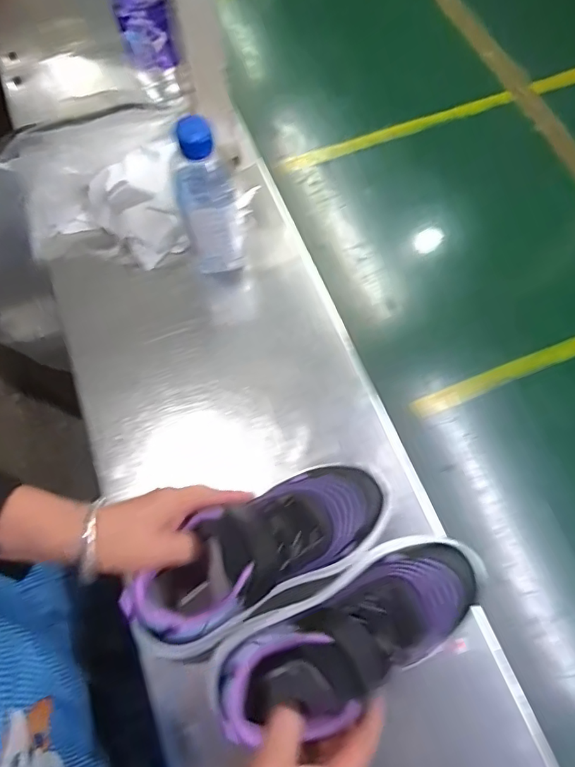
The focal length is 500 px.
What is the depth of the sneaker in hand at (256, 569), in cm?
38.1
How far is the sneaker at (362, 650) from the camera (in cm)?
36.2
